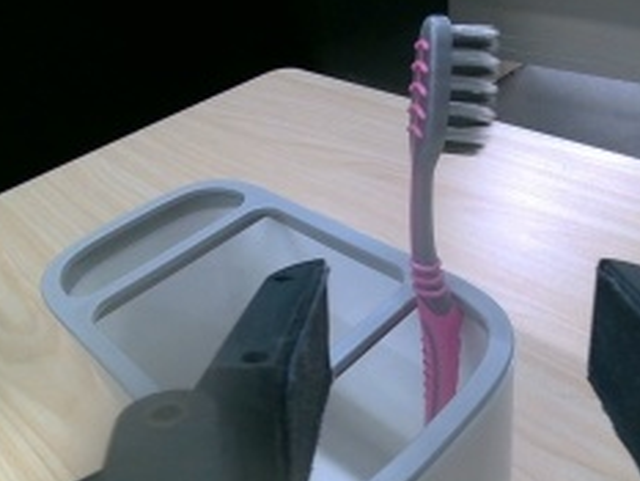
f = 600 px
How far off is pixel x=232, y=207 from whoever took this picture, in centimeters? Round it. It's 23 centimeters away.
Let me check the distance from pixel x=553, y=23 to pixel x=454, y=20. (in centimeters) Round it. Around 32 centimeters.
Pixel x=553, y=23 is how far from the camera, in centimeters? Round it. 146 centimeters or so.
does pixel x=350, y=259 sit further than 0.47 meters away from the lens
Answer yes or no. No
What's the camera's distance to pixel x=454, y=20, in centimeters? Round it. Estimated at 169 centimeters.
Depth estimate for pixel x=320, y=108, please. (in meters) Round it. It's roughly 0.56 meters from the lens.
